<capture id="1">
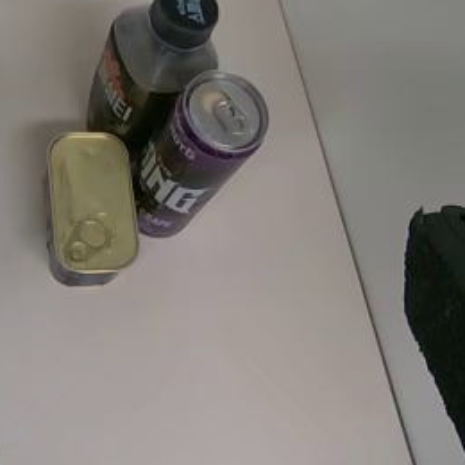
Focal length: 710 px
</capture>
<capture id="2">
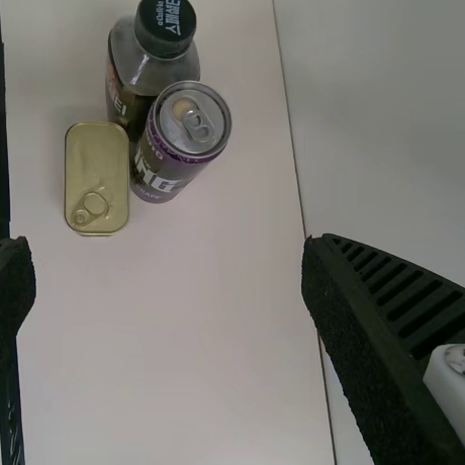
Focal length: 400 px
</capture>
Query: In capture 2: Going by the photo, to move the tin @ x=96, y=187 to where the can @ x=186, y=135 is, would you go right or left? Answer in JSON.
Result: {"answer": "right"}
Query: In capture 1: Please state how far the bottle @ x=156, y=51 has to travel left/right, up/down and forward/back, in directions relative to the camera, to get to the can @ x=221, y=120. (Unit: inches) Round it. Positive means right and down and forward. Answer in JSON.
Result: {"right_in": 2, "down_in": 2, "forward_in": -1}
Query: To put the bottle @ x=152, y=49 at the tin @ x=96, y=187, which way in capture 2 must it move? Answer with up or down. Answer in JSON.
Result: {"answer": "down"}
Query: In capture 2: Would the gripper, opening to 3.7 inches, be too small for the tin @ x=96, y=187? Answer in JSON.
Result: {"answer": false}
